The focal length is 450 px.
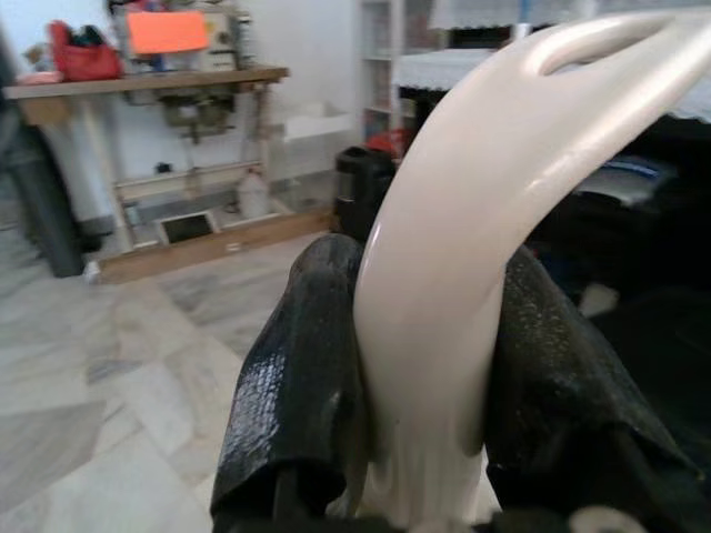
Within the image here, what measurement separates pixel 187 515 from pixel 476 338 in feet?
3.275

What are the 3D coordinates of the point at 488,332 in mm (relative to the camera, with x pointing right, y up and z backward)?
(18, -10, -61)

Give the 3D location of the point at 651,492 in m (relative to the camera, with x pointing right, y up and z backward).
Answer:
(0.047, -0.037, -0.072)

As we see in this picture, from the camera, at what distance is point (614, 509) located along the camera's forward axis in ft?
0.247

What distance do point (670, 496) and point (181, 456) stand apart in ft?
3.523

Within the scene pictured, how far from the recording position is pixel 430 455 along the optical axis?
68mm

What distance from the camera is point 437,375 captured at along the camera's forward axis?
0.061 metres

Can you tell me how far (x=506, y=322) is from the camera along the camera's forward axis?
2.49 inches

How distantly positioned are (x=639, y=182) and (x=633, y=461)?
113.7 cm

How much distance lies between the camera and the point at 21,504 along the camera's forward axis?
89.7cm

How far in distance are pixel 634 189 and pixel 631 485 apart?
1.104m

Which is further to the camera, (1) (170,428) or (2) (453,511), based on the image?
(1) (170,428)

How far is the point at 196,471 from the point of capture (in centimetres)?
94.5

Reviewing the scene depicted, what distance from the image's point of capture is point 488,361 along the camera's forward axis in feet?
0.205

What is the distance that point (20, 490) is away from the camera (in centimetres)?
92.2

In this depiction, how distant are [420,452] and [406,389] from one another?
12 millimetres

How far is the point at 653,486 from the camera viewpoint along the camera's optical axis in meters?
0.071

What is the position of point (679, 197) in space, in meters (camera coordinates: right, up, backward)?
(0.695, 0.136, -0.962)

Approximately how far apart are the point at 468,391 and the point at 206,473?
1.031 meters

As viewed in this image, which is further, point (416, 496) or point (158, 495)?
point (158, 495)

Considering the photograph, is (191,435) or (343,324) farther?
(191,435)
